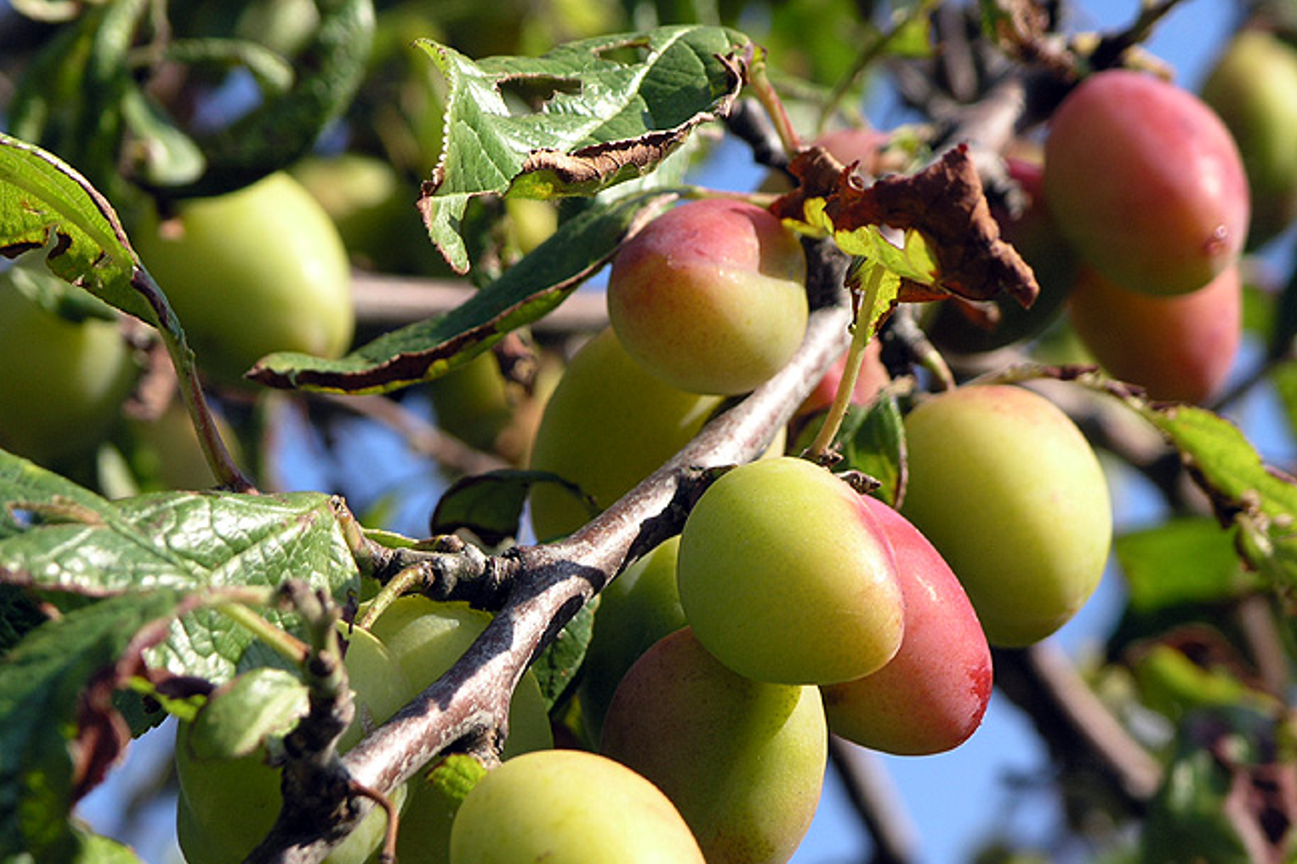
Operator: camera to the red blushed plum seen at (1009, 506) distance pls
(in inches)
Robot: 13
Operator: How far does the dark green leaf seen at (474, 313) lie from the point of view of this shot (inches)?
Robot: 14
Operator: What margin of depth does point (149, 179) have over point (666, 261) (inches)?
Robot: 5
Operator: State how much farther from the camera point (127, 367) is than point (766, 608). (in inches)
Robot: 7
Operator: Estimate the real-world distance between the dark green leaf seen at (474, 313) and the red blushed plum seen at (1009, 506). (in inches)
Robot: 4
